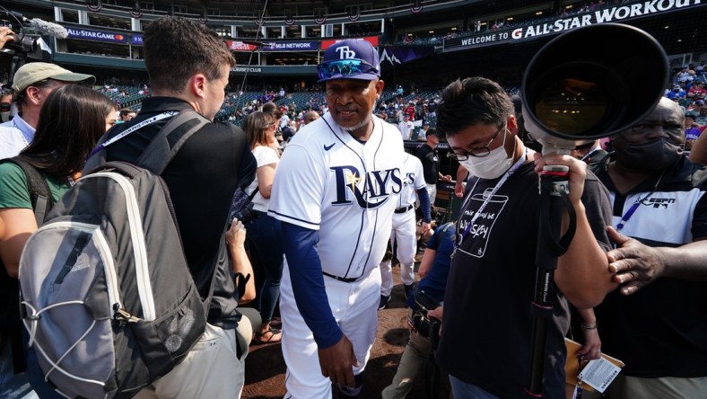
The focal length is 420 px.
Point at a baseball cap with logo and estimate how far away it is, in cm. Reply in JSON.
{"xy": [46, 73], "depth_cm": 139.1}
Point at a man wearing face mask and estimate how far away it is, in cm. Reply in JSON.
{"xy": [431, 164], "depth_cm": 367.6}
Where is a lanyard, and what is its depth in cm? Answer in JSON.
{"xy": [484, 200], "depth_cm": 106.0}
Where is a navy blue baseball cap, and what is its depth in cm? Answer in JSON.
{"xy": [350, 61], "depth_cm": 121.5}
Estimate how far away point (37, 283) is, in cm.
76.8
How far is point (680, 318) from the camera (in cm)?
112.7
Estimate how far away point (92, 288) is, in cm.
76.4
